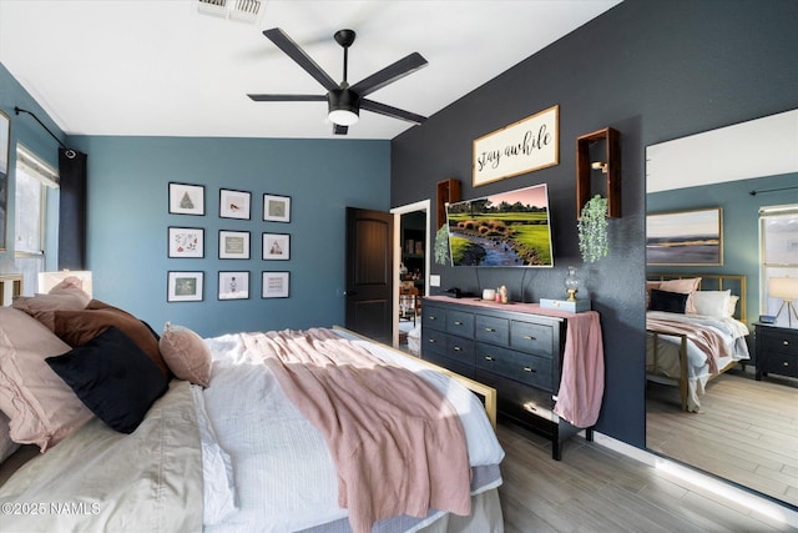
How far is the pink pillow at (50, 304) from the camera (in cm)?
154.1
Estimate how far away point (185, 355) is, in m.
1.711
